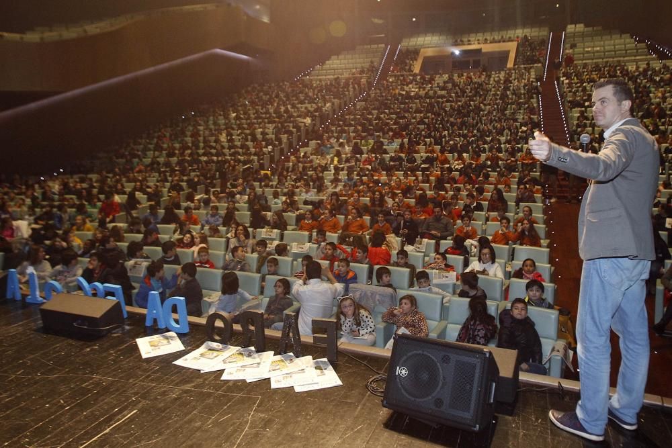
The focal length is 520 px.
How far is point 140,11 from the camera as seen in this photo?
15219 millimetres

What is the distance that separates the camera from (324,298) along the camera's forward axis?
13.3ft

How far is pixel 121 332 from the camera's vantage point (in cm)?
359

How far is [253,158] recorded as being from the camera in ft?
38.0

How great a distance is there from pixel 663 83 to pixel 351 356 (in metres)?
12.8

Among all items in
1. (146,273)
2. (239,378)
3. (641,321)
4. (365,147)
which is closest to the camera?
(641,321)

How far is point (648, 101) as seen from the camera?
1138cm

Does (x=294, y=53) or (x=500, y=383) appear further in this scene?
(x=294, y=53)

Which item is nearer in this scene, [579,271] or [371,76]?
[579,271]

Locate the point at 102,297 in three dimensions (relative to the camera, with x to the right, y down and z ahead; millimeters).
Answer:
(-1826, 573, 4047)

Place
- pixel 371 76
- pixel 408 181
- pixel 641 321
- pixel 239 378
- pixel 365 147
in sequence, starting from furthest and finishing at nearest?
pixel 371 76 → pixel 365 147 → pixel 408 181 → pixel 239 378 → pixel 641 321

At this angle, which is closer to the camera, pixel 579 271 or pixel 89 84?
pixel 579 271

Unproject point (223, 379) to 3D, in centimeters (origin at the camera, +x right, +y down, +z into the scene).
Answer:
(-62, 87, 287)

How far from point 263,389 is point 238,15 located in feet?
52.7

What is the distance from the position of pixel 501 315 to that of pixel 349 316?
3.64 ft

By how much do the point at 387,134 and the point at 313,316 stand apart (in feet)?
28.5

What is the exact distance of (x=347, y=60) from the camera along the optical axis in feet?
70.2

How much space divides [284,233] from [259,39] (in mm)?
13341

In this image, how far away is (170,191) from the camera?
957 cm

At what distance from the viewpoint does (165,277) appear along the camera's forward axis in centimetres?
523

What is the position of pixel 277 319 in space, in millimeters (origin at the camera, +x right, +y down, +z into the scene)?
(-484, 794, 4309)

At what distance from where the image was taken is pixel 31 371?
9.98ft

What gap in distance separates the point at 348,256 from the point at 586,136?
3.92 meters
